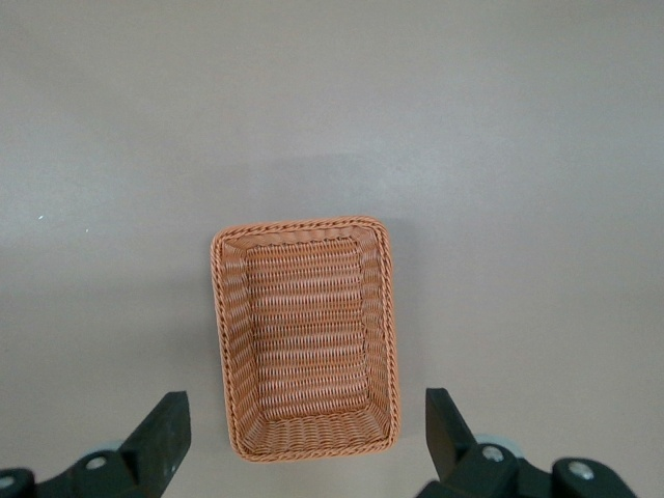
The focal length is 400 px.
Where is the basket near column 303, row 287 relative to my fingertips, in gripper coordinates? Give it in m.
Left: 0.032 metres, down: 0.047 metres and forward: 0.440 metres.

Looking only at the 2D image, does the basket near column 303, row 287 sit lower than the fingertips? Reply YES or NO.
NO.

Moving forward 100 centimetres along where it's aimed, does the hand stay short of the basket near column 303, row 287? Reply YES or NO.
NO.

